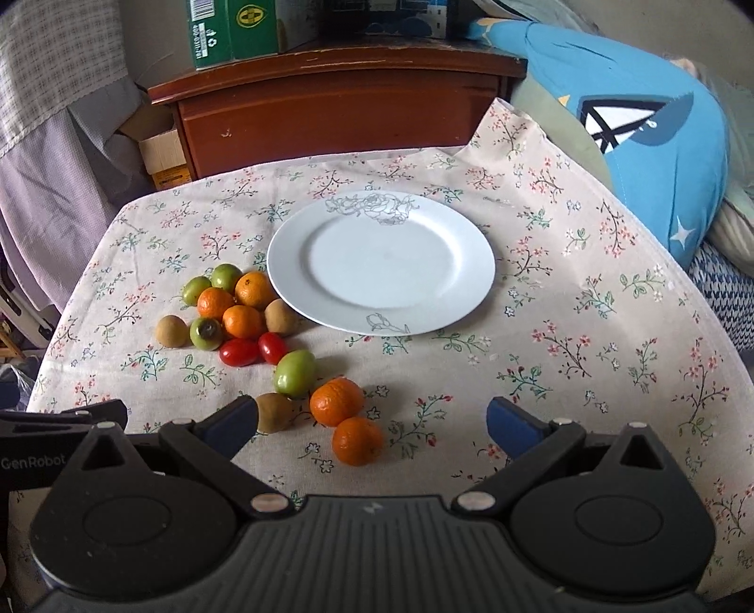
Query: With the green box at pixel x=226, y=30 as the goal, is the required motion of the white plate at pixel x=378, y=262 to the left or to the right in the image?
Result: left
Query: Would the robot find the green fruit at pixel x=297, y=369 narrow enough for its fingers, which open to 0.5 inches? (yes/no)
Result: no
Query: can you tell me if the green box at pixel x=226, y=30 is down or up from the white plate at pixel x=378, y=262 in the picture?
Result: up
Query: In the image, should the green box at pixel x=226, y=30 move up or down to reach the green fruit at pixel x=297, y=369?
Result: down
